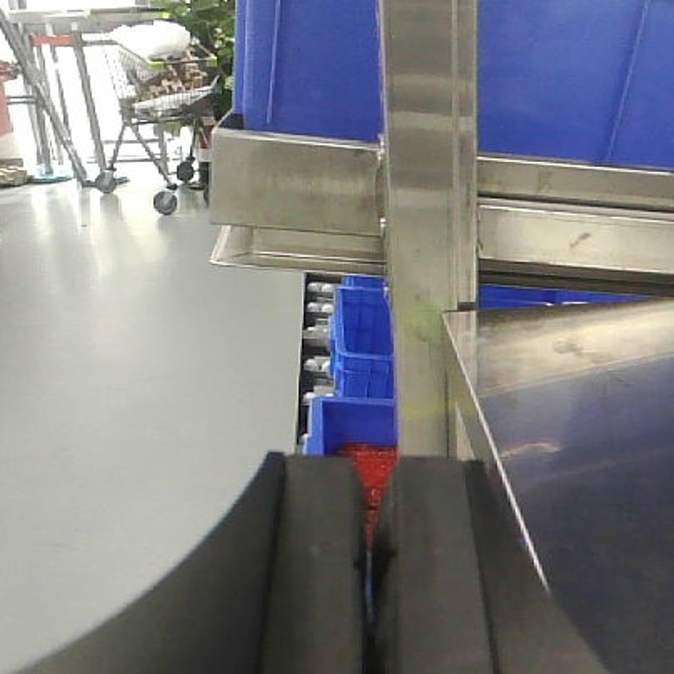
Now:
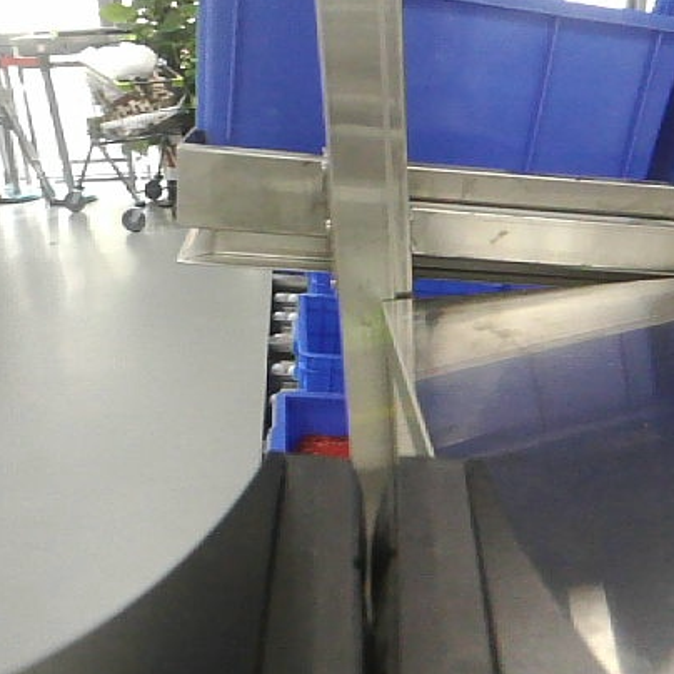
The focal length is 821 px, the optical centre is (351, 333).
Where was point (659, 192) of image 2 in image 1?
out of view
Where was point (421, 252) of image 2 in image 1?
[488, 256]
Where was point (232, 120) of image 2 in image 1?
[274, 104]
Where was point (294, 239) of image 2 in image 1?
[342, 238]
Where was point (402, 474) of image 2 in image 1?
on the gripper
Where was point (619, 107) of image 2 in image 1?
out of view
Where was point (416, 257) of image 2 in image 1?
[482, 261]
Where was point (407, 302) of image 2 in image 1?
[472, 314]
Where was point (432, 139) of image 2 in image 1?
[500, 124]
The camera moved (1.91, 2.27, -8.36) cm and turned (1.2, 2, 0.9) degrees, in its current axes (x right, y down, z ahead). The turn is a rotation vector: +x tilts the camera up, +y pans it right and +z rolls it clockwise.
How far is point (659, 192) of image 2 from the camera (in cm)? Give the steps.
In image 1: out of view, so can't triangulate
Estimated depth ~ 70.1 cm
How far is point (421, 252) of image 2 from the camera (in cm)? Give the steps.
In image 1: (488, 256)
Lens distortion: small
Corrected for the turn = (488, 256) rotated by (-1.2, -2, -0.9) degrees = (457, 272)
Parallax in x = 457 - 421 = 36 px
Pixels from centre = 457 - 351 = 106 px
Depth = (focal length * move right - pixels from centre * move ahead) / parallax = (821 * 1.91 - 106 * (-8.36)) / 36 = (1568.11 - (-886.16)) / 36 = 2454.27 / 36 = 68.2 cm
